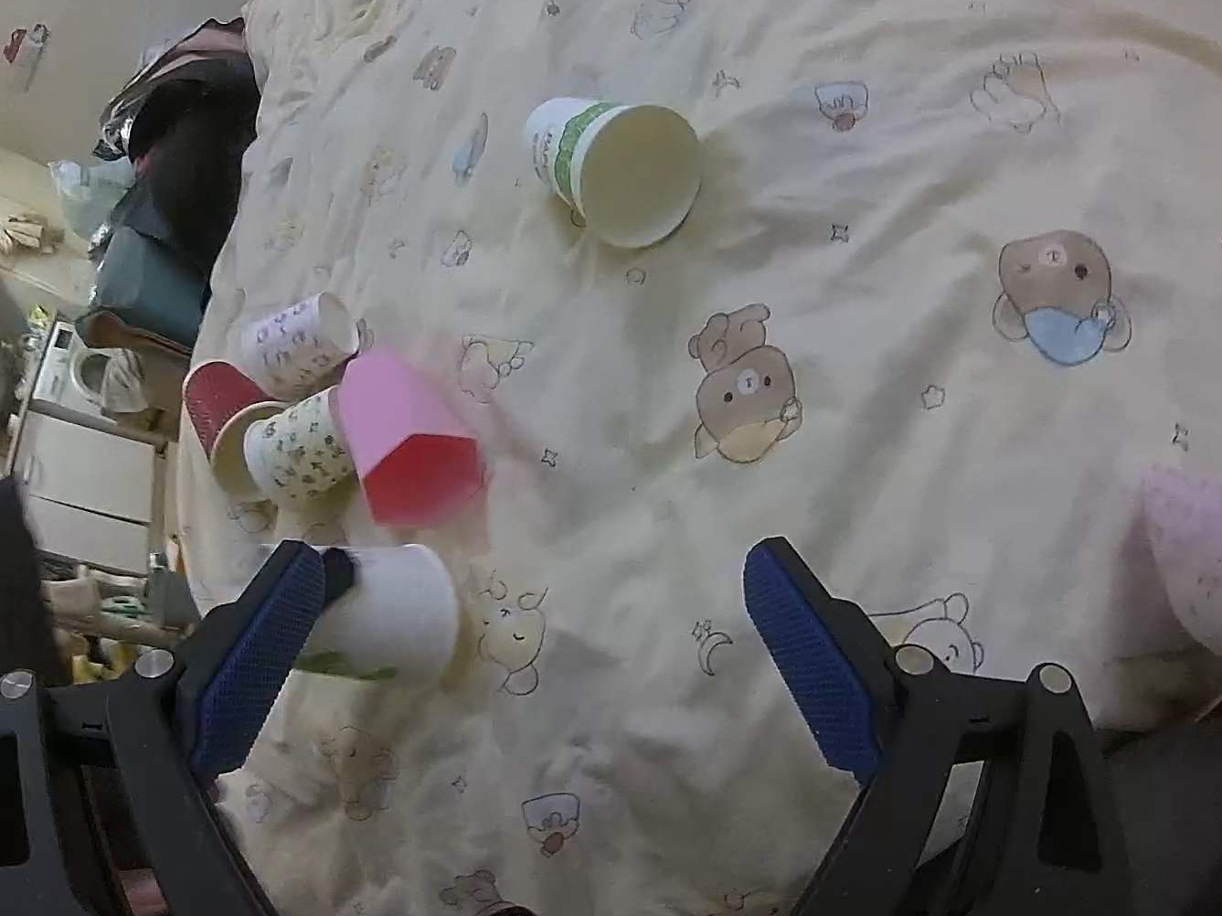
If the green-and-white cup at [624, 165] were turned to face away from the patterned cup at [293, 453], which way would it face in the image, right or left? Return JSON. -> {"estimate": "right"}
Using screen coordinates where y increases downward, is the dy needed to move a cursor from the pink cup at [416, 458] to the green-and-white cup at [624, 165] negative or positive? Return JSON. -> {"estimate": "negative"}
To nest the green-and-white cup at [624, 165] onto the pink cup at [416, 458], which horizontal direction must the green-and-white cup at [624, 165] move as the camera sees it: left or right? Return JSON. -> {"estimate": "left"}
